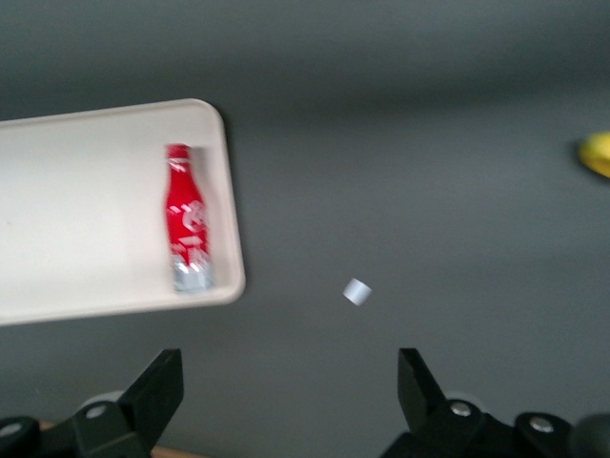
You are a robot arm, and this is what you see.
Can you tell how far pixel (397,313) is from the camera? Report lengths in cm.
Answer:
51 cm
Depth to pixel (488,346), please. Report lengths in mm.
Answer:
519 mm
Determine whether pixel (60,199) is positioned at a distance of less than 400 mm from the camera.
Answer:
no
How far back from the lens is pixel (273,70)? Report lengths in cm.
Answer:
47 cm
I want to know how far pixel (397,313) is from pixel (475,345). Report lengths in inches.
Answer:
5 in
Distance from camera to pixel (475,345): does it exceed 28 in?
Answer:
no
